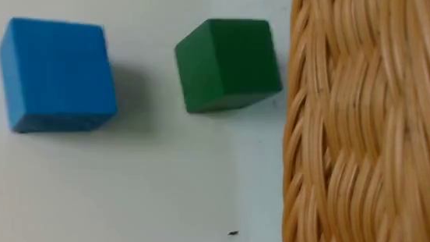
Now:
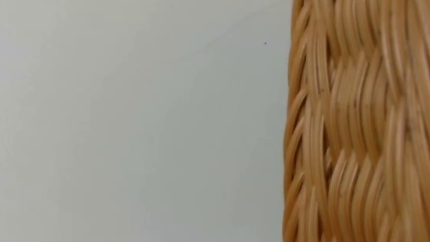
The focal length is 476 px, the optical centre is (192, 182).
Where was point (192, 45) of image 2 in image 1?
out of view
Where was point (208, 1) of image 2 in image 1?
out of view
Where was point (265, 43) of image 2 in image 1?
out of view
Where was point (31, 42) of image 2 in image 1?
out of view
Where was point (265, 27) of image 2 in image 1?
out of view
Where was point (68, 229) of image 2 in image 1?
out of view
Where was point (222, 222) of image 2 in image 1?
out of view
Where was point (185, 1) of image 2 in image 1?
out of view
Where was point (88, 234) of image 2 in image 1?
out of view
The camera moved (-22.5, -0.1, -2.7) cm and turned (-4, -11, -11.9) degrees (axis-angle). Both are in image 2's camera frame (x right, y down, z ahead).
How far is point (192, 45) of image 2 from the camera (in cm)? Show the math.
Match in image 1: out of view, so can't triangulate
Depth by eye: about 27.3 cm
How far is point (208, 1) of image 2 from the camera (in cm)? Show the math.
Match in image 1: out of view, so can't triangulate
Depth by eye: about 27.5 cm
